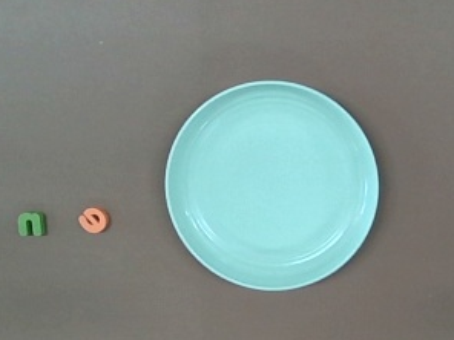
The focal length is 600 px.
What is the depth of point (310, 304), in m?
0.600
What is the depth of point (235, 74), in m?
0.556
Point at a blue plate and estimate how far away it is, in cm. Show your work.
Pixel: (272, 179)
Opposite edges: (166, 186), (378, 186)
Size in pixels = 378 - 166 = 212 px
True size ≈ 19.9 cm
Depth = focal length * true size / size in pixels = 600 * 19.9 / 212 = 56.3 cm
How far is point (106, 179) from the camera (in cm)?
58.3
